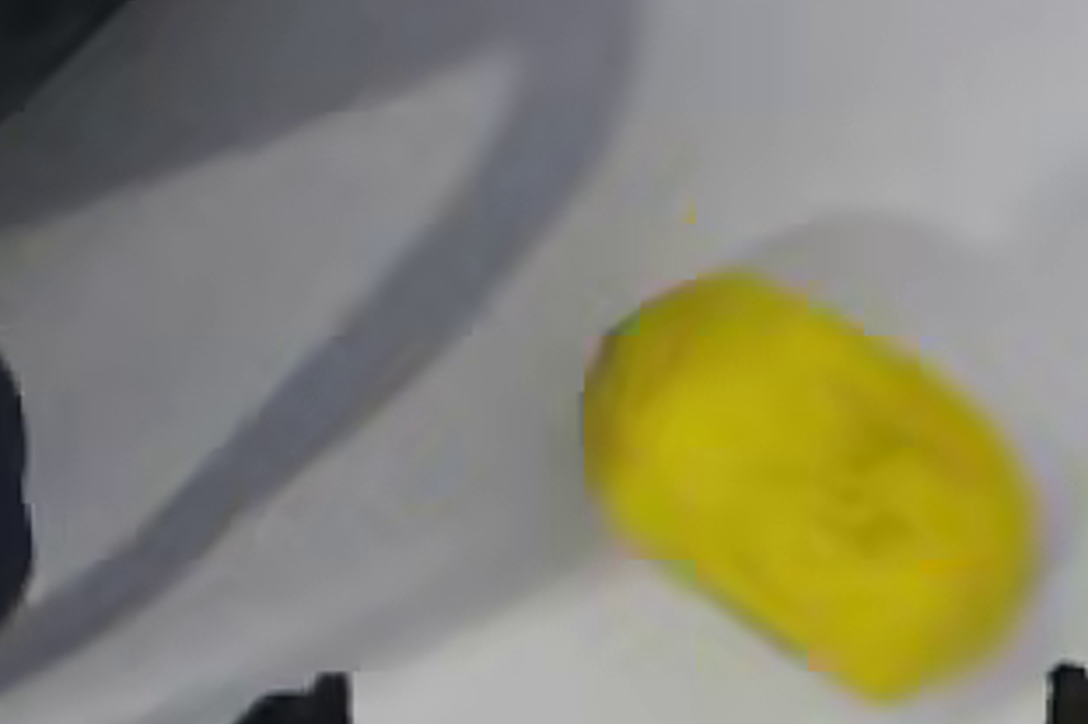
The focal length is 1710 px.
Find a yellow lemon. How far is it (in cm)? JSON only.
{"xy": [778, 452], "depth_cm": 22.6}
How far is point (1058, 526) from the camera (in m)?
0.258
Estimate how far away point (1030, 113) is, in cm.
26.4
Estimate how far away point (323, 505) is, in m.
0.293
